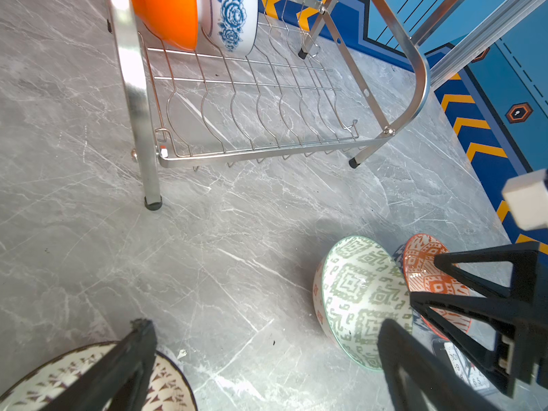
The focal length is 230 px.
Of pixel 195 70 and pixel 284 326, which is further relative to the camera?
pixel 195 70

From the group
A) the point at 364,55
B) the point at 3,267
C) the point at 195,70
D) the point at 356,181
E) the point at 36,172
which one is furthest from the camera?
the point at 364,55

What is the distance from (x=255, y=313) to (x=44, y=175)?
230 mm

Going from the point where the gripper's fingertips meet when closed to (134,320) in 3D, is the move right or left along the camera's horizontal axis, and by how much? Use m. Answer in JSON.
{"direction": "left", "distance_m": 0.114}

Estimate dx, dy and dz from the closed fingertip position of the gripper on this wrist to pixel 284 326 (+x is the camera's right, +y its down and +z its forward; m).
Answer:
(0.014, 0.071, 0.152)

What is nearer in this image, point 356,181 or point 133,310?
point 133,310

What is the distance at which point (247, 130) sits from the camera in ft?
1.06

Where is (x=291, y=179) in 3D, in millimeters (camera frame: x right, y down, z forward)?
(24, -34, 324)

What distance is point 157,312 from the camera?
20.3 centimetres

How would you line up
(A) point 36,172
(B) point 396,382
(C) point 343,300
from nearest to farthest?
1. (B) point 396,382
2. (A) point 36,172
3. (C) point 343,300

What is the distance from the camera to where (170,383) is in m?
0.16

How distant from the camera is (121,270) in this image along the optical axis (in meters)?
0.20

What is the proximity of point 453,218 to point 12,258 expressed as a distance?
0.63 meters

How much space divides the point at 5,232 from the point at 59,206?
37 mm

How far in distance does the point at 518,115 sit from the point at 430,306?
64.8cm

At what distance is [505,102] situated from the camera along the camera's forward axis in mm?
591

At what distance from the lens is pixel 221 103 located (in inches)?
12.56

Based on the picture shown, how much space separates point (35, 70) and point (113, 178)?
13.6cm

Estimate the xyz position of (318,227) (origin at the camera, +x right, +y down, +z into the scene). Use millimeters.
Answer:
(59, 27, 314)

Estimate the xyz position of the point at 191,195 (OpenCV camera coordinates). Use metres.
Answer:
(-0.092, -0.011, 0.254)

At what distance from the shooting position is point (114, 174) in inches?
8.96

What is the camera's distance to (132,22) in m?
0.12

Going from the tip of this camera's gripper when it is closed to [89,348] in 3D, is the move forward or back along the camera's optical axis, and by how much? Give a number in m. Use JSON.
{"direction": "forward", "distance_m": 0.041}

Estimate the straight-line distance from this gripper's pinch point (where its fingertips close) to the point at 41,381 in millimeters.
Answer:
141

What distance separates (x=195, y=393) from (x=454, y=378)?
7.94 inches

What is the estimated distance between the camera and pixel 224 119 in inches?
12.29

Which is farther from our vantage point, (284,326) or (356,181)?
(356,181)
